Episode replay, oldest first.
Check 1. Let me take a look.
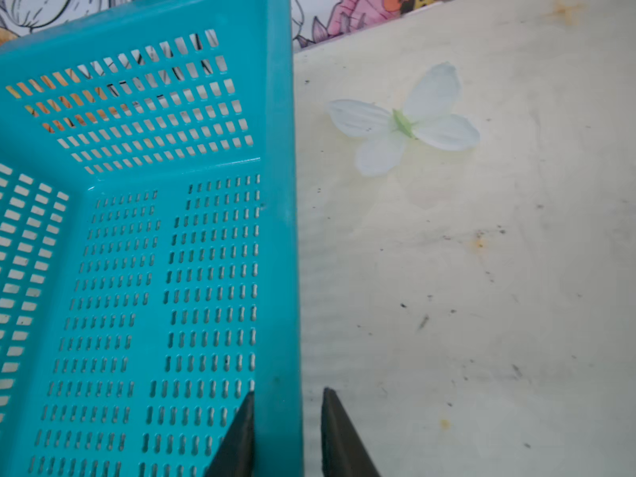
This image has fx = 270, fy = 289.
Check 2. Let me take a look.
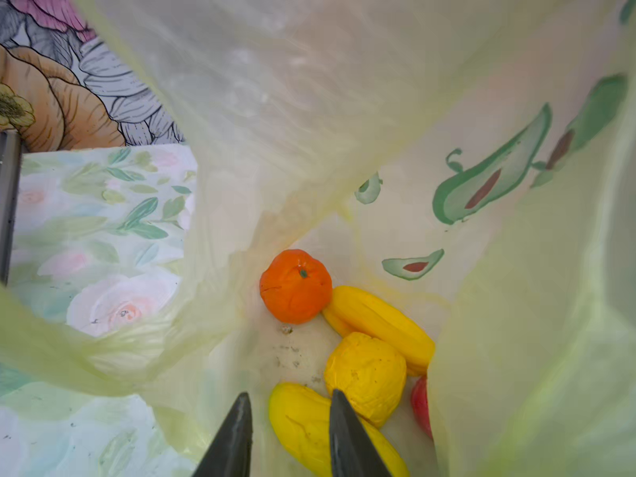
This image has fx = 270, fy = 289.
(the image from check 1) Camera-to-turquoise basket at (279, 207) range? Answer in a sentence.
In camera coordinates, the turquoise basket at (279, 207) has a depth of 0.089 meters.
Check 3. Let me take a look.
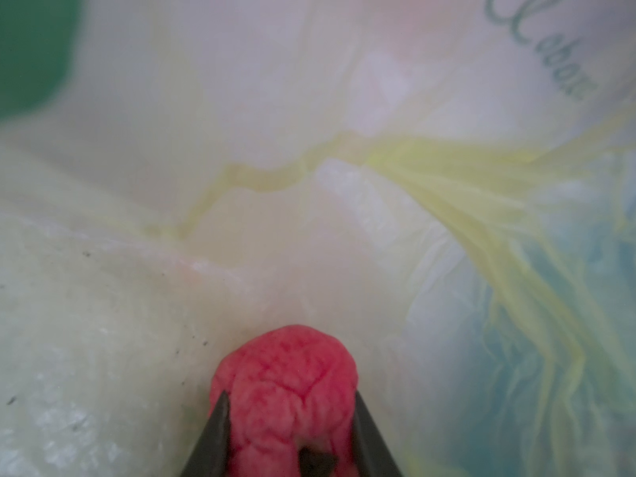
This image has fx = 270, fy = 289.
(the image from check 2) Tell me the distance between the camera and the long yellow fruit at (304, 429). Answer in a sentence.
The camera is separated from the long yellow fruit at (304, 429) by 0.202 meters.
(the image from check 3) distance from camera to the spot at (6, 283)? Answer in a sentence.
Measured from the camera, the spot at (6, 283) is 0.088 meters away.
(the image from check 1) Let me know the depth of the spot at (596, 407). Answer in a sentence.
The distance from the camera to the spot at (596, 407) is 0.144 meters.
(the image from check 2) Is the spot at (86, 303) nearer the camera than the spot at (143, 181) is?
Yep
